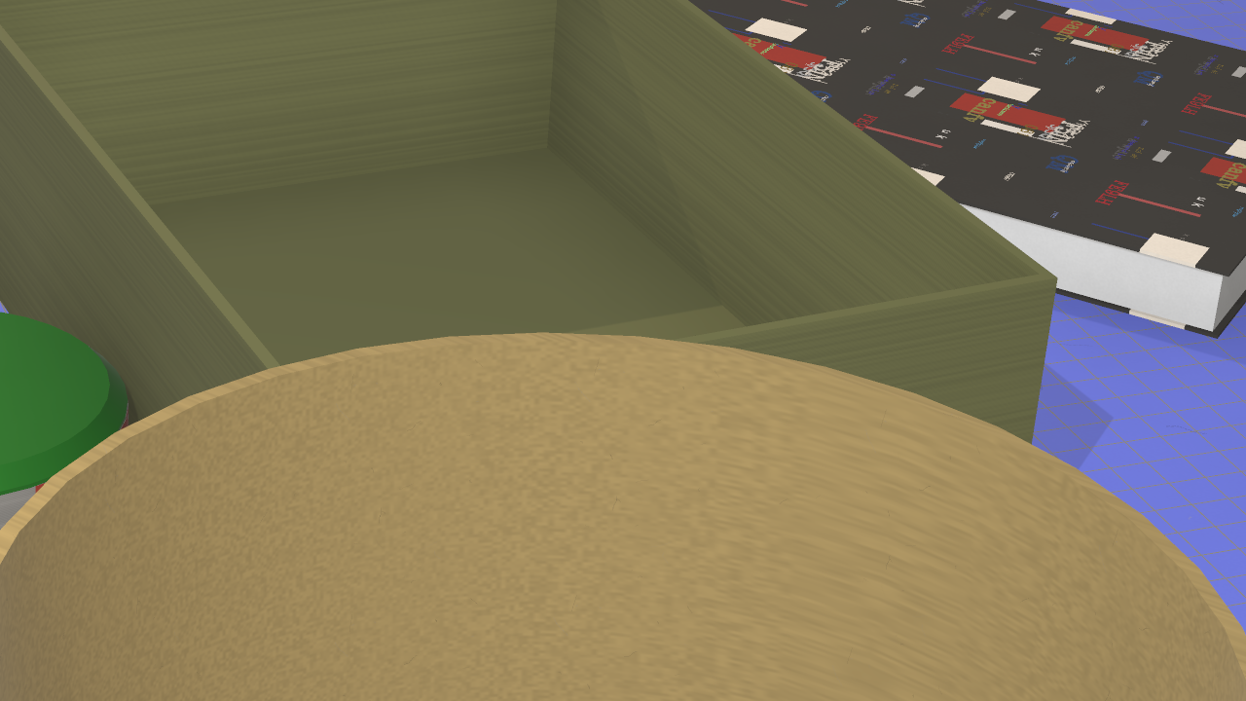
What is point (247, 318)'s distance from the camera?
2.563 feet

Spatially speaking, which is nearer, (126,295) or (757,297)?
(126,295)

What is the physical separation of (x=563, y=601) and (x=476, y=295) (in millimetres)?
245

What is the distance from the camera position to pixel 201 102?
0.830m

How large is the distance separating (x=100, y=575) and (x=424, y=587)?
7.6 cm

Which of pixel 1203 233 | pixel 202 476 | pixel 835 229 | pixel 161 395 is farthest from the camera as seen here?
pixel 1203 233

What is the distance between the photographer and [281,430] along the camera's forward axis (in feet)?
1.736

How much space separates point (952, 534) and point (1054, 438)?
23.2 centimetres

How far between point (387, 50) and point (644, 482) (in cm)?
32.1

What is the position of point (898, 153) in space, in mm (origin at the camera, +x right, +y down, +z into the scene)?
(80, -57, 864)

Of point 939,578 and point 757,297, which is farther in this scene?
point 757,297

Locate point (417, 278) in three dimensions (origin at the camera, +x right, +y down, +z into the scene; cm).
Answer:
(-5.6, -1.9, 80.8)

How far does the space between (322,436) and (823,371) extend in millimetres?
91

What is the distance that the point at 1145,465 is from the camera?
75.3 centimetres

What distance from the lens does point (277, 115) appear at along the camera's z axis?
0.843 m

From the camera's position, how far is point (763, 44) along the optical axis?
0.930m

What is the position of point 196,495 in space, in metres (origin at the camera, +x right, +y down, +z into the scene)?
(-0.074, 0.025, 0.520)

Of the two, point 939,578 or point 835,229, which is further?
point 835,229

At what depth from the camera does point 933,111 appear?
0.893 metres

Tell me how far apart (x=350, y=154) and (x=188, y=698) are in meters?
0.344

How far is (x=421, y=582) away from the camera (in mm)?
559

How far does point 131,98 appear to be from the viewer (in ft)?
2.688

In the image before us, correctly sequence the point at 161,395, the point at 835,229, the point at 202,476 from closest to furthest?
1. the point at 202,476
2. the point at 161,395
3. the point at 835,229
